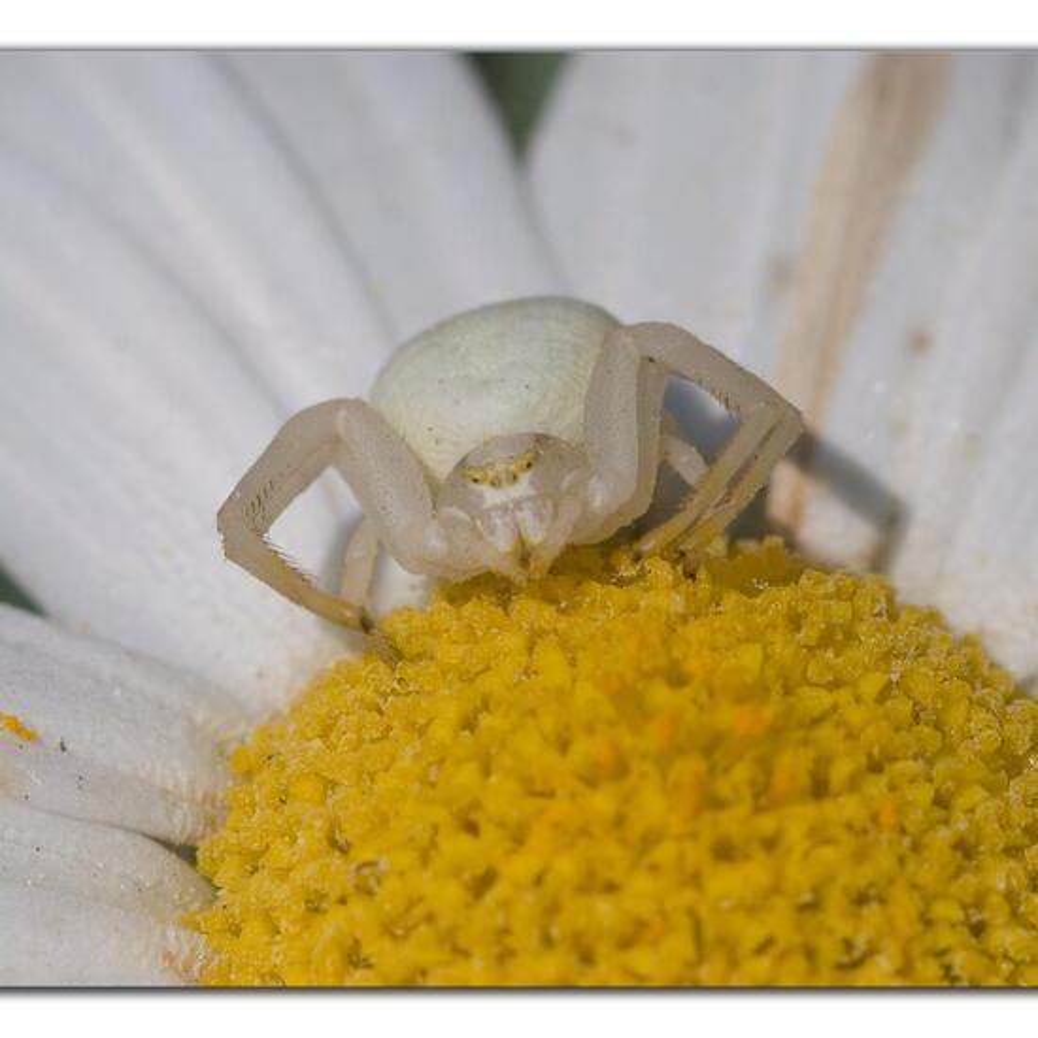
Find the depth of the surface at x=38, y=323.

The surface at x=38, y=323 sits about 58 millimeters away.

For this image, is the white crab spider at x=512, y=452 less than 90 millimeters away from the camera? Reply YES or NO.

YES.

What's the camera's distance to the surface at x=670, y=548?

Close to 50 millimeters.

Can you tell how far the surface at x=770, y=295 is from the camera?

About 59 millimeters from the camera.

